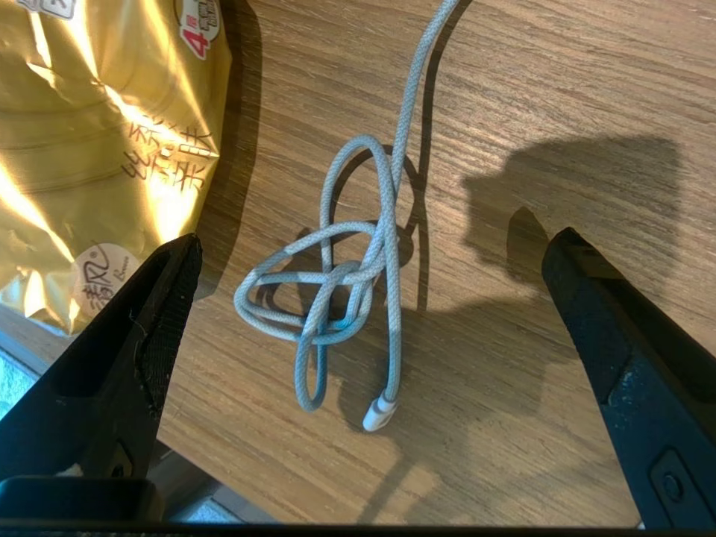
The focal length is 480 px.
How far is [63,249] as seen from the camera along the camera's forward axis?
0.154 metres

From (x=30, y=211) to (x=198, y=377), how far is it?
10.1cm

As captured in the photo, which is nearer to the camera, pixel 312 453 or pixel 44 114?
pixel 44 114

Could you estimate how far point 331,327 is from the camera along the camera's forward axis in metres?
0.180

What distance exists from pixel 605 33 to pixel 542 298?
85 millimetres

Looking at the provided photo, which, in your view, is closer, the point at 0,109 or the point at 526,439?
the point at 0,109

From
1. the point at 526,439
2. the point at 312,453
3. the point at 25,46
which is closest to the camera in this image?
the point at 25,46

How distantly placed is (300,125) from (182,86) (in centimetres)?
4.5

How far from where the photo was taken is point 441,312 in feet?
0.582

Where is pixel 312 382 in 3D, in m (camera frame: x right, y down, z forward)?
(-0.019, 0.047, 0.197)

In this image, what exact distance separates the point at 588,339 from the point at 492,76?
9.7 cm

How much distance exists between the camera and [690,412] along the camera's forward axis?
74 millimetres

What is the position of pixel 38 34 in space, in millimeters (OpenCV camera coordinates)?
(-102, -75, 147)

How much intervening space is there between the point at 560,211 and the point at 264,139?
0.112 metres

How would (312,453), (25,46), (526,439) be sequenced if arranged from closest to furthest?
(25,46) < (526,439) < (312,453)

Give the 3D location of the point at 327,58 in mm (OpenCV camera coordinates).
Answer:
(-12, -77, 175)

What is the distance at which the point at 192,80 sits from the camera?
0.514 ft

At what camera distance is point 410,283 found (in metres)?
0.179

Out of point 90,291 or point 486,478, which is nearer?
point 90,291

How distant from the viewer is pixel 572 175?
0.157 meters

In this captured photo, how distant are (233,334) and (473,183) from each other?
0.387 feet

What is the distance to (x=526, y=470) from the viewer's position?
178mm

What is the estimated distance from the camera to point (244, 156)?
0.191m
